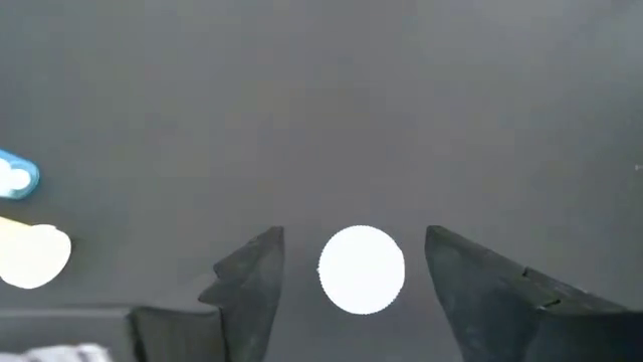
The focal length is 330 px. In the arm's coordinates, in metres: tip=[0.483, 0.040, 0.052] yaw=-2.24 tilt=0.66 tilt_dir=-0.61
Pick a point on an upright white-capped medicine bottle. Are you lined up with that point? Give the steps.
Upright white-capped medicine bottle: pixel (363, 268)
Going straight down, the gripper lands at: (348, 253)
Error right in the picture ≈ 0.002 m
Error up in the picture ≈ -0.010 m
Picture right, in the arm's axes = (cos(yaw), sin(yaw)) = (cos(-2.24), sin(-2.24)) = (-0.620, -0.784)
Picture up, in the arm's axes = (-sin(yaw), cos(yaw)) = (0.784, -0.620)
Move = error right × picture right + error up × picture up = 0.002 × (-0.620, -0.784) + (-0.010) × (0.784, -0.620) = (-0.009, 0.005) m
New position = tip + move = (0.483, 0.040) + (-0.009, 0.005) = (0.474, 0.045) m
Length of the move = √((-0.009)² + 0.005²) = 0.010 m
Lined up (within 0.02 m)? 0.010 < 0.02, so yes
